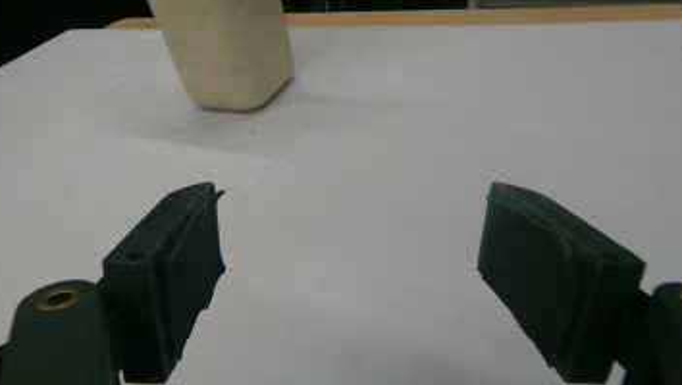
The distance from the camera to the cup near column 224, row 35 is 0.30 metres.
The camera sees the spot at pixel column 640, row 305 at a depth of 0.07 metres.
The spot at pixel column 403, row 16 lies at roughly 0.51 metres from the camera.
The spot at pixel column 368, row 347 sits 0.18 metres from the camera.
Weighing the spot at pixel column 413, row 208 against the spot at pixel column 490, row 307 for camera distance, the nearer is the spot at pixel column 490, row 307.
